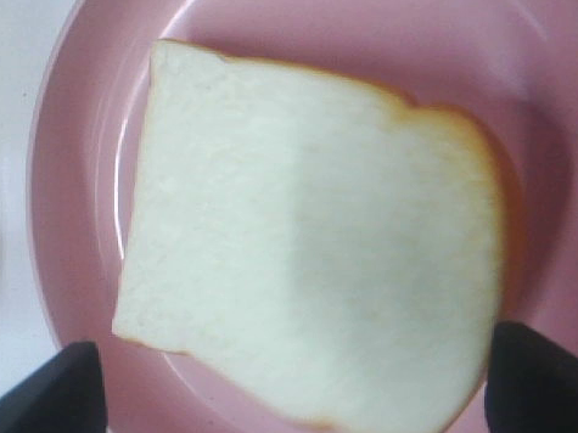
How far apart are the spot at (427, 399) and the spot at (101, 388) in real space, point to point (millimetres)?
It comes to 94mm.
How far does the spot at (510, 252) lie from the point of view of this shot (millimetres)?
162mm from the camera.
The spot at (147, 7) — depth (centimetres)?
21.0cm from the camera.
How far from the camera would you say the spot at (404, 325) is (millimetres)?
Looks like 173mm.
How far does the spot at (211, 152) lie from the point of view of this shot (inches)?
Its depth is about 7.6in.
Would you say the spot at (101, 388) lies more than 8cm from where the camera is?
yep
